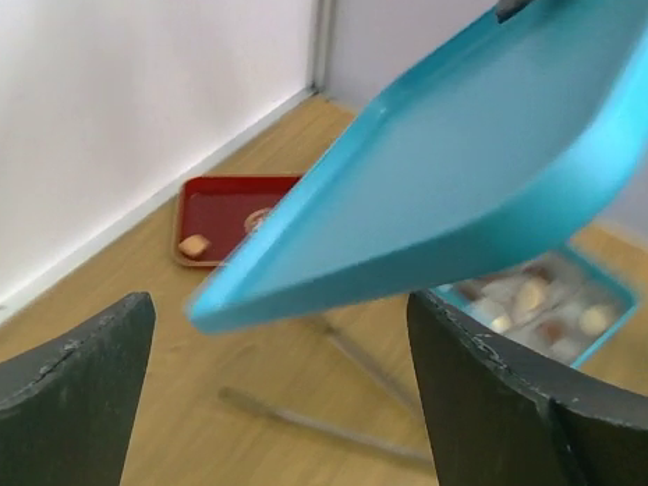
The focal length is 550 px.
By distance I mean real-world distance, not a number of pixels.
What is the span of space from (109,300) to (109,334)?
57.2 centimetres

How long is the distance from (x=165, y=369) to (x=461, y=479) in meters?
0.524

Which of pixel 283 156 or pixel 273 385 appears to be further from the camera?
pixel 283 156

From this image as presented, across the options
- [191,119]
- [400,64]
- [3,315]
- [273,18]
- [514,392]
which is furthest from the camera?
[400,64]

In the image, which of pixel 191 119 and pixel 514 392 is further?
pixel 191 119

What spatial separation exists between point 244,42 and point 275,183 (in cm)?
20.7

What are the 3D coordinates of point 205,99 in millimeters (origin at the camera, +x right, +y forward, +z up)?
(-167, 756, 202)

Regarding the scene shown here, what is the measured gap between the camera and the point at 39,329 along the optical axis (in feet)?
1.979

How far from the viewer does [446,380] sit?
0.119m

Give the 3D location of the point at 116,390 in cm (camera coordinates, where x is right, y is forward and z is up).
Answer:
(-4.5, 11.5, -3.2)

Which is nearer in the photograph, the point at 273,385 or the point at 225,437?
the point at 225,437

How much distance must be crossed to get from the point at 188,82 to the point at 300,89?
30.1cm

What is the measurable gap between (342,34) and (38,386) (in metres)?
0.921

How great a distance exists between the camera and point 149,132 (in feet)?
2.253

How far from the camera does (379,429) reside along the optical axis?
1.851 feet

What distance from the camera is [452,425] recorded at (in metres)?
0.116

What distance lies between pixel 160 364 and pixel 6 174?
256 millimetres

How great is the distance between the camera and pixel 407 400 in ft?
1.933

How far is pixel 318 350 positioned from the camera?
621 mm

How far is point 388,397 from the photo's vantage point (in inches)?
23.21

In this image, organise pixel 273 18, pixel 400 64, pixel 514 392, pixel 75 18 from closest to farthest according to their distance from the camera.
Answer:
pixel 514 392
pixel 75 18
pixel 273 18
pixel 400 64

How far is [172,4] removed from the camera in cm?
62.3

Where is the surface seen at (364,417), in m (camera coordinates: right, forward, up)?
(0.041, 0.572, -0.182)
